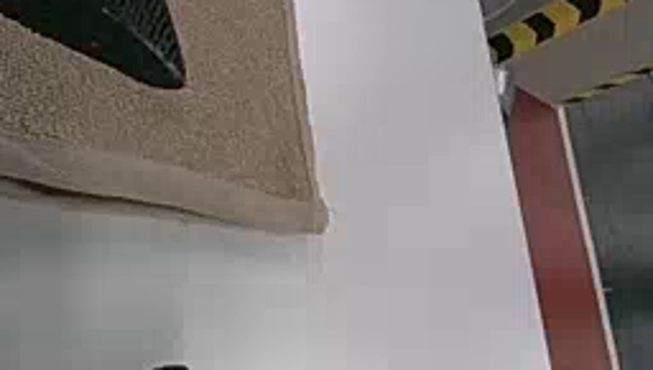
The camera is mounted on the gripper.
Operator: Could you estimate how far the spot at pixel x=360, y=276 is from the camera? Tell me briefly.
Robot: It's 31.6 cm away.
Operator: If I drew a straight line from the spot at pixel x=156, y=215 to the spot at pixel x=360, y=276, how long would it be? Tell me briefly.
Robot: Somewhere around 12.2 cm.
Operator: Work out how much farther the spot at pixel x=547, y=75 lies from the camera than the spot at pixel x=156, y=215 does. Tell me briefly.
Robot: It's 224.5 cm deeper.
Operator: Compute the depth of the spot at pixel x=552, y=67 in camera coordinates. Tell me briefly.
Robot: I'd estimate 244.1 cm.
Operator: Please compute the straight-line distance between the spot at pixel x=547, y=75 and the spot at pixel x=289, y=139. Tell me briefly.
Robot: approx 247.2 cm
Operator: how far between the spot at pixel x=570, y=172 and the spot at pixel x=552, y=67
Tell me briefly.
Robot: It comes to 70.3 cm.
